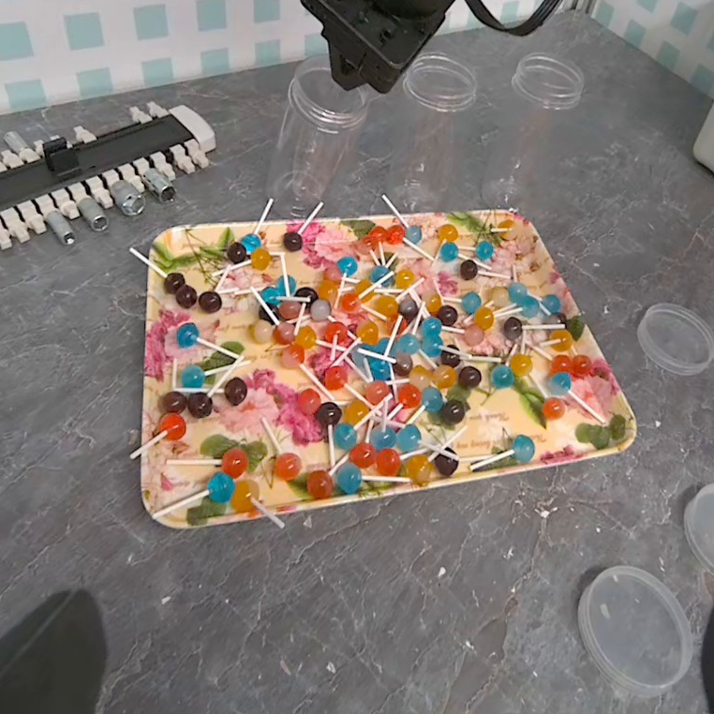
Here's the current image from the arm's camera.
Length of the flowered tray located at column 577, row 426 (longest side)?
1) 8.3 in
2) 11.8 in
2)
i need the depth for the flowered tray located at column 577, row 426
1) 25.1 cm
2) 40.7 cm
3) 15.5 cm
2)
